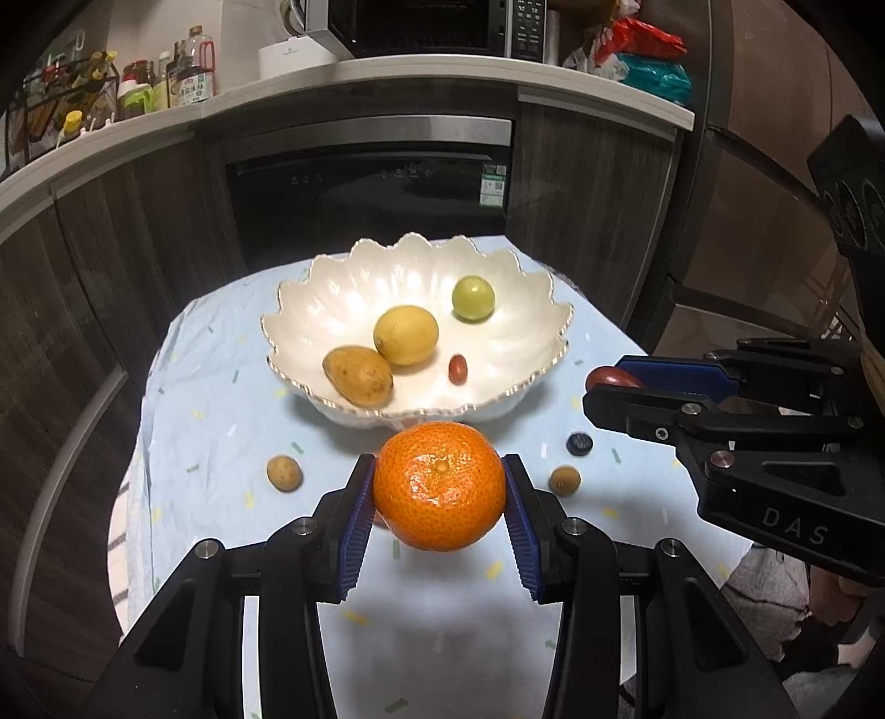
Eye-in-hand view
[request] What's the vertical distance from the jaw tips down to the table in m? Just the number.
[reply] 0.106
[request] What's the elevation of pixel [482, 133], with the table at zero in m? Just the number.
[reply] 0.189
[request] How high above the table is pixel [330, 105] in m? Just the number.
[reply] 0.250
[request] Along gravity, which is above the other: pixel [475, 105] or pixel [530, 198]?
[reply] pixel [475, 105]
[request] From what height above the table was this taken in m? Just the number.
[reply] 0.222
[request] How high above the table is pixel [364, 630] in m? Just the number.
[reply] 0.000
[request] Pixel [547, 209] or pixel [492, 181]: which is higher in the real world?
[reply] pixel [492, 181]
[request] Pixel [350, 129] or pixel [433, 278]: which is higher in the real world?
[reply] pixel [350, 129]
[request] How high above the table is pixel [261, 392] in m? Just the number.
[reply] 0.000
